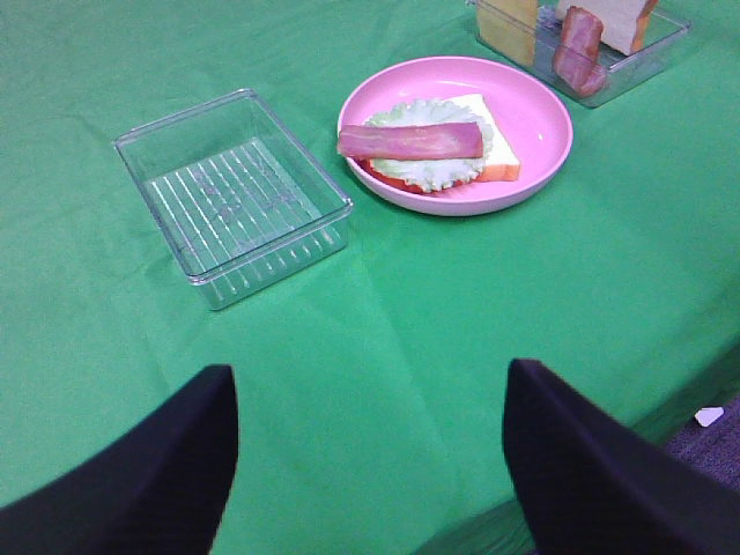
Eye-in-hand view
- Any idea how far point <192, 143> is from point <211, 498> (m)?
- Roughly 0.479 m.
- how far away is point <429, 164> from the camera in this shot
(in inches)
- Roughly 19.4 in.
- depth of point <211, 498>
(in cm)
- Roughly 10.3 cm.
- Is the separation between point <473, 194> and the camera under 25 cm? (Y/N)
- N.
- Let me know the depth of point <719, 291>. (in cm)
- Roughly 43.1 cm.
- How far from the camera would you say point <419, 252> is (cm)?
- Roughly 46.3 cm.
